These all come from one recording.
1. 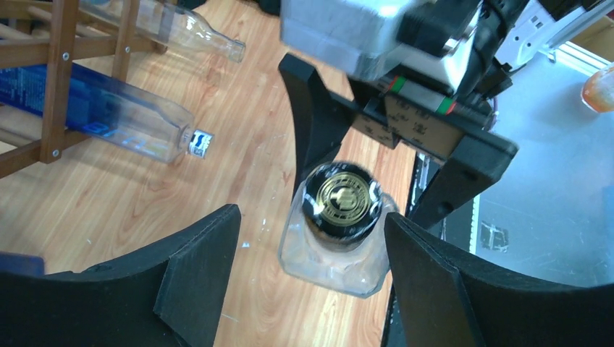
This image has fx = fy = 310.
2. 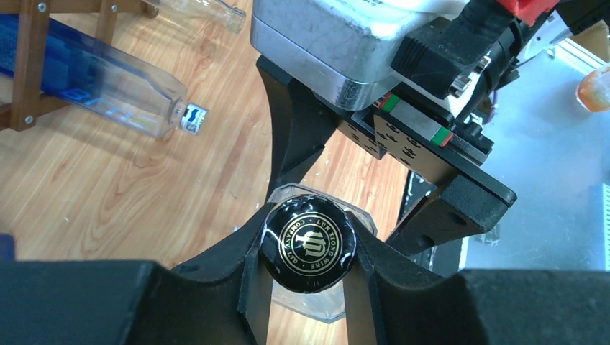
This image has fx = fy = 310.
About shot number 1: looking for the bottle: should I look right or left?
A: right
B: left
B
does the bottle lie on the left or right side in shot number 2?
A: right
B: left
B
